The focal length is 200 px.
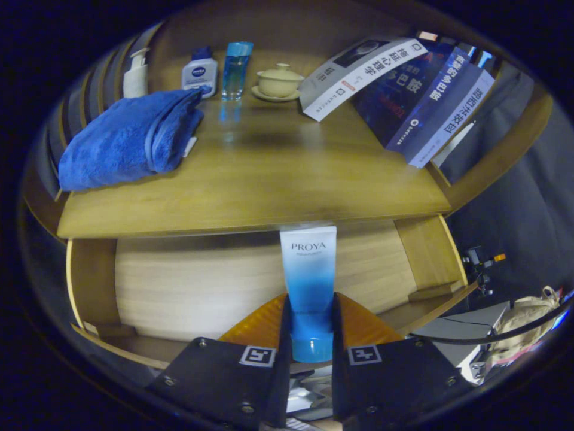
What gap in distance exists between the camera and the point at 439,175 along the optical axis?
0.771ft

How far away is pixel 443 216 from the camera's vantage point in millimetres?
232

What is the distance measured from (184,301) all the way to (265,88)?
0.382m

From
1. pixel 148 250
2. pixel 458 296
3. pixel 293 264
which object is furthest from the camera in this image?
pixel 148 250

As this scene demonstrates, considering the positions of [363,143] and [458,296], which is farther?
[363,143]

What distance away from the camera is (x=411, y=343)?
54 mm

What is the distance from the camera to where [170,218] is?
14.6 centimetres

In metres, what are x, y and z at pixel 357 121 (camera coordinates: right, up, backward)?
(0.121, 0.199, -0.303)

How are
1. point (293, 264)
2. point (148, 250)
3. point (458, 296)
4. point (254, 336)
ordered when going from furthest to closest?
point (148, 250) > point (458, 296) > point (293, 264) > point (254, 336)

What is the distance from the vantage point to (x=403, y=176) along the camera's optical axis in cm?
23.1

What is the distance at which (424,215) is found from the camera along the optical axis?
0.205 m

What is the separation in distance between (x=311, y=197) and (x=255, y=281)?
148 mm

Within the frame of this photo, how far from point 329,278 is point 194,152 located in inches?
7.88

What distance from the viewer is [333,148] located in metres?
0.235

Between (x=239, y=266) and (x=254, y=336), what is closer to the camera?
(x=254, y=336)

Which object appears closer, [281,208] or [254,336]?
[254,336]

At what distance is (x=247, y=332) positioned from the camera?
0.087 m

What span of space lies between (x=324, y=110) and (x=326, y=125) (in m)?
0.031

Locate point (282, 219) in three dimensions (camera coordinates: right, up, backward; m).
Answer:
(-0.004, -0.004, -0.162)

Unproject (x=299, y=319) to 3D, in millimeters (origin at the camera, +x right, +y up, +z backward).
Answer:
(7, -86, -123)

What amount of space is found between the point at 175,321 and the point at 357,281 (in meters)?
0.274

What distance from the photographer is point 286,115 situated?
0.885 feet

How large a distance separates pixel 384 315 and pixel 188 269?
0.931 ft
